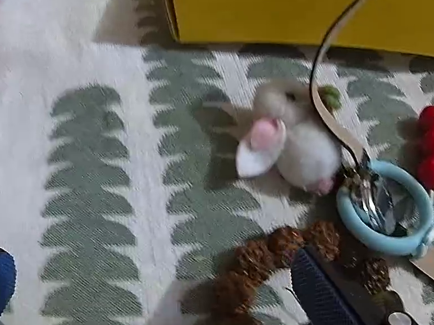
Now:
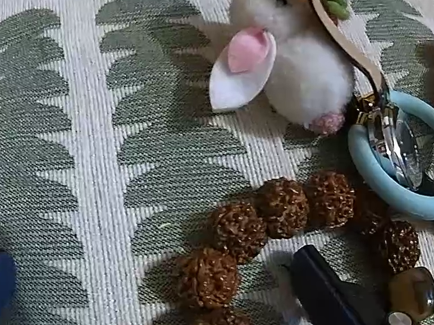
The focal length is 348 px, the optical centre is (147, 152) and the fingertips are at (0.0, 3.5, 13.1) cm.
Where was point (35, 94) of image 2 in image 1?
[101, 155]
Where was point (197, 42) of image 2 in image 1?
[227, 123]
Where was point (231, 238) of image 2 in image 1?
[250, 266]
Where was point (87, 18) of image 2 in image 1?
[142, 98]
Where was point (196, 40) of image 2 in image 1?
[226, 121]
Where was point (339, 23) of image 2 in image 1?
[334, 112]
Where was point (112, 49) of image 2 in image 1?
[162, 125]
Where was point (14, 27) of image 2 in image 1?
[81, 99]
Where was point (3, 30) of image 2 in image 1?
[71, 99]
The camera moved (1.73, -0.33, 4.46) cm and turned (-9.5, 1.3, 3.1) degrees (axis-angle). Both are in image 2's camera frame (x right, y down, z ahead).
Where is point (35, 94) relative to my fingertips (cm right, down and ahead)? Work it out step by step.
Same point in image 1: (101, 155)
Lens distortion: too large to triangulate
Estimated depth ≈ 13.9 cm
Right of the camera ≈ -4.7 cm
Down from the camera ≈ -2.5 cm
From the fingertips = (right, down, depth) − fingertips = (-4.7, -2.5, 13.9) − (0.0, 3.5, 13.1) = (-4.7, -6.0, 0.8) cm
Would closing now pinch that exact spot? no
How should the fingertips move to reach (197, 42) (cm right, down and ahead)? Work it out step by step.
Same point in image 1: (227, 123)
Lens distortion: small
Without the rotation = (227, 123) rotated by (9.5, -1.3, -3.1) degrees = (218, 60)
Disparity in x = 218 − 197 = 21 px
Pixels from centre = 218 − 147 = 71 px
Depth = (focal length × move right − pixels from centre × move ahead) ÷ disparity = (348 × 1.73 − 71 × 4.46) ÷ 21 = (602.04 − 316.66) ÷ 21 = 285.38 ÷ 21 = 13.6 cm
Right of the camera ≈ 2.1 cm
Down from the camera ≈ -4.5 cm
From the fingertips = (right, down, depth) − fingertips = (2.1, -4.5, 13.6) − (0.0, 3.5, 13.1) = (2.1, -8.0, 0.5) cm
Would closing now pinch that exact spot? no
